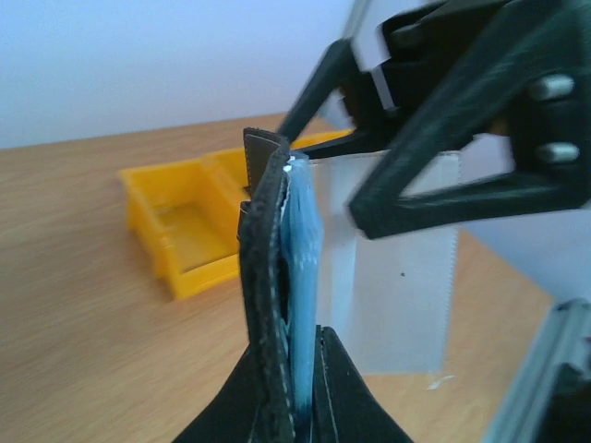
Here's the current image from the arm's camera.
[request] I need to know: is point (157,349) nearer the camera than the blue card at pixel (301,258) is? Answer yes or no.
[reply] No.
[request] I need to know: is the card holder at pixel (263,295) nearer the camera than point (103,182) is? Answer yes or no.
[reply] Yes.
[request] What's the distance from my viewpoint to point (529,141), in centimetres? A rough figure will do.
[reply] 12 cm.
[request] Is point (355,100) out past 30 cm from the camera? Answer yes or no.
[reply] No.
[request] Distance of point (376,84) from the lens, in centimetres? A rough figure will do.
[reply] 20 cm.
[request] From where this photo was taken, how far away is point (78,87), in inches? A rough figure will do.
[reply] 22 in.
